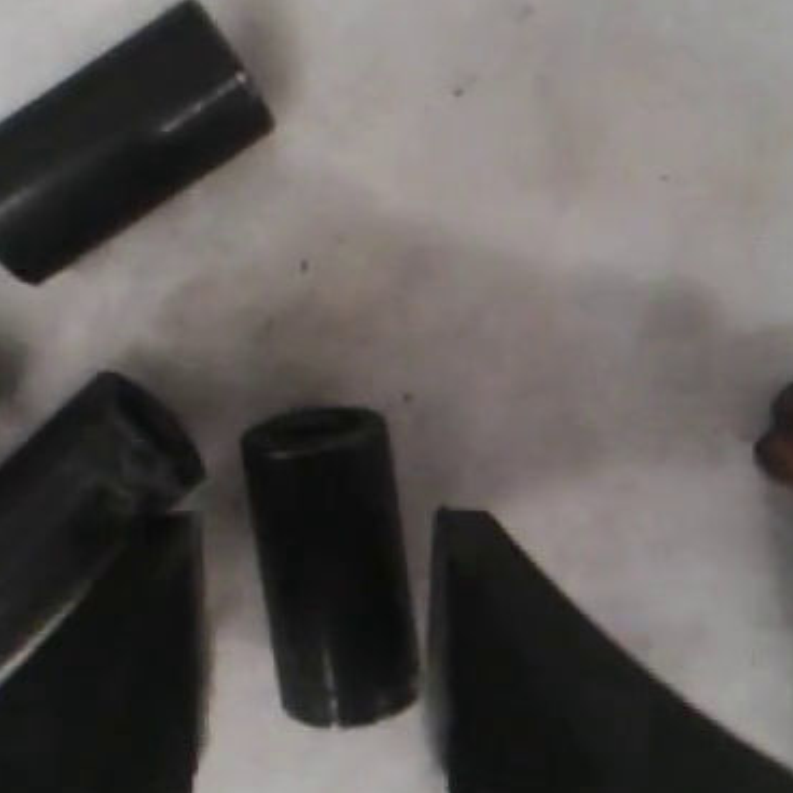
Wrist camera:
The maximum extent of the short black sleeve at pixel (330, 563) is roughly 0.04 metres.
